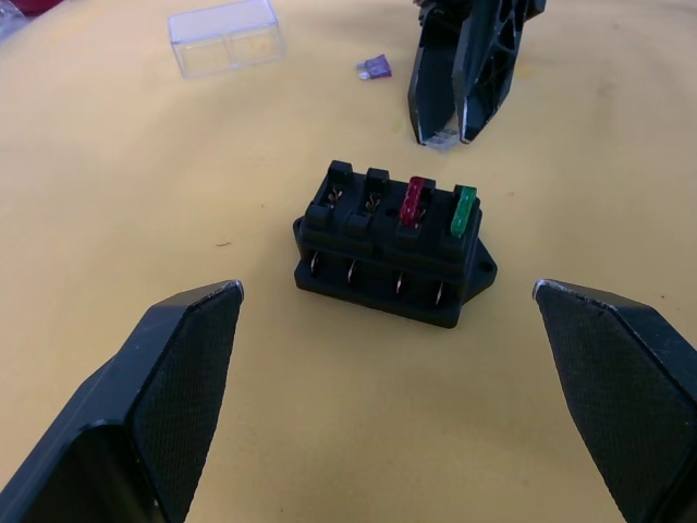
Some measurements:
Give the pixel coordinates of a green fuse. <465, 210>
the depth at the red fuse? Approx. 5.7 inches.
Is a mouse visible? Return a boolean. False
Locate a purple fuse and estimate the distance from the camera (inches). <373, 68>, 10.1 inches
